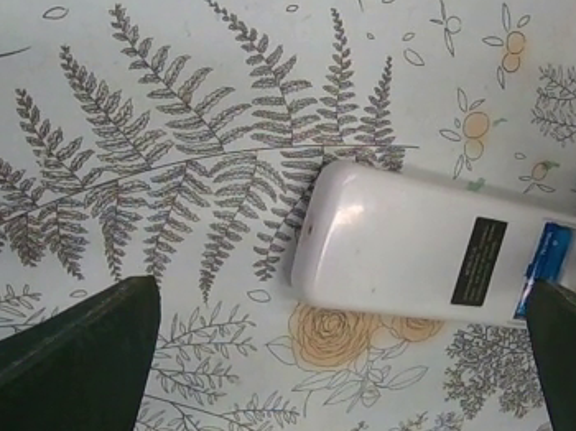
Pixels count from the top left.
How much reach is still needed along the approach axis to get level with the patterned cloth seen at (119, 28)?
8.6 centimeters.
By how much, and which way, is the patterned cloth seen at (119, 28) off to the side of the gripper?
Left by 6.9 centimeters.
